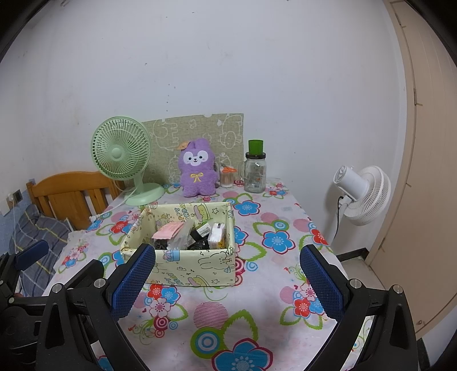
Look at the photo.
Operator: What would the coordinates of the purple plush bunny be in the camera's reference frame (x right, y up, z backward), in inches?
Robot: (-4.0, 3.5, -24.1)
